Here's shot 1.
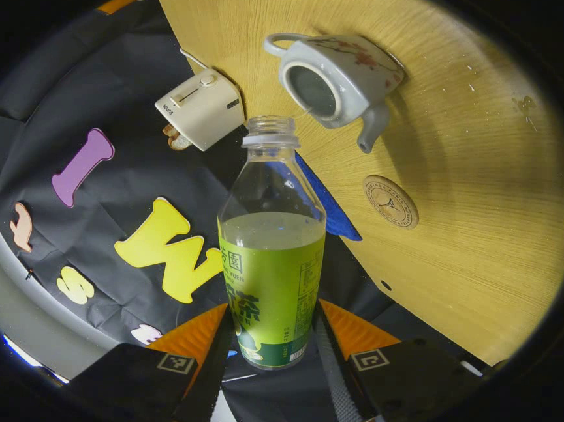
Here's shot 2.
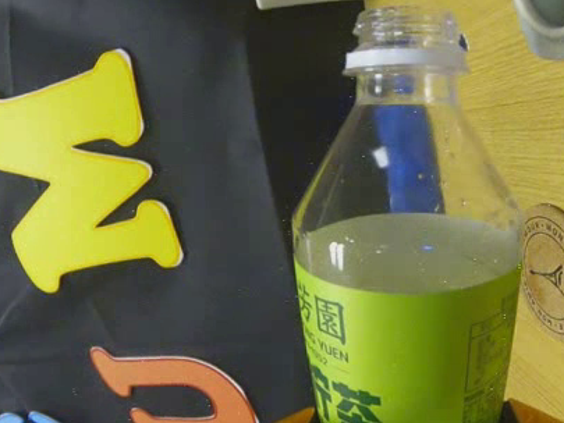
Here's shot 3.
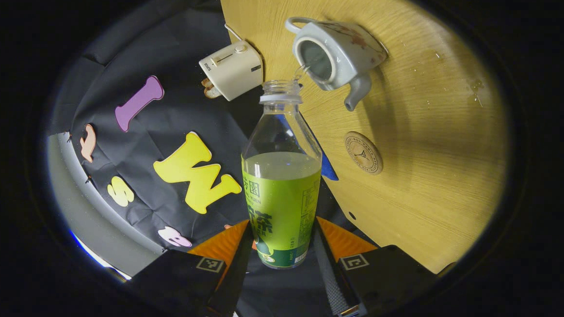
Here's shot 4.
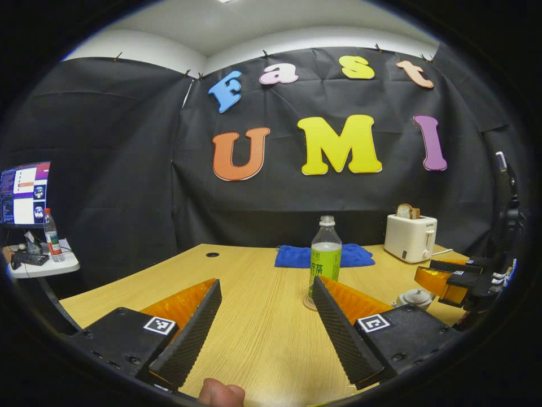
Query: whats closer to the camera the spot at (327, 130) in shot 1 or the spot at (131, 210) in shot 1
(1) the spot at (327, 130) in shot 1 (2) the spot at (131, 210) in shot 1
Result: 1
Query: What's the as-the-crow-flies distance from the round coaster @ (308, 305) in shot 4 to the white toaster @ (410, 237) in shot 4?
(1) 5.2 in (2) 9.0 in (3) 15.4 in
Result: 3
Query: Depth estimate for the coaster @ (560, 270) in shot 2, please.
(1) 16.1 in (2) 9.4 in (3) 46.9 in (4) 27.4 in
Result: 2
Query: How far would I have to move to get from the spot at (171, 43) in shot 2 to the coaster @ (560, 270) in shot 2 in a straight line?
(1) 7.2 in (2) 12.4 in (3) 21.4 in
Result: 3
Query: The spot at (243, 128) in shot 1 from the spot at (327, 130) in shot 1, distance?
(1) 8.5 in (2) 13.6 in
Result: 2
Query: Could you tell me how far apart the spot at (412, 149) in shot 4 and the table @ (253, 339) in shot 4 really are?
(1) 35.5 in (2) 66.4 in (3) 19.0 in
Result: 1
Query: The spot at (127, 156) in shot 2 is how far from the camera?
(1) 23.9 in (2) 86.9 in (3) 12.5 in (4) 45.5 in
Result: 1
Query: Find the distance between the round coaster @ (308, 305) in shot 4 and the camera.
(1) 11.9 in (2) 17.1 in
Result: 1
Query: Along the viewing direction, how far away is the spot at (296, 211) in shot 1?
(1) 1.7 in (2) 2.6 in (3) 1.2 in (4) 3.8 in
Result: 4
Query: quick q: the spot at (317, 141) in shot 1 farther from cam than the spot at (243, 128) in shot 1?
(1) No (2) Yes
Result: 1
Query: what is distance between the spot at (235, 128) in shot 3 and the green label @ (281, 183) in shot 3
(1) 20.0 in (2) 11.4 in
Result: 1
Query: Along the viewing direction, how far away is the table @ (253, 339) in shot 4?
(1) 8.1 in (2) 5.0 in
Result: 1
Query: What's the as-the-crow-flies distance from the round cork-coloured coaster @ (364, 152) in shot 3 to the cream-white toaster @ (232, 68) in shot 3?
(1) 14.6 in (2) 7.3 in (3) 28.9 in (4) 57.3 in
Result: 1
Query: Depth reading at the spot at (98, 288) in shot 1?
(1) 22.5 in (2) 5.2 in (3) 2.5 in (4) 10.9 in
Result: 1
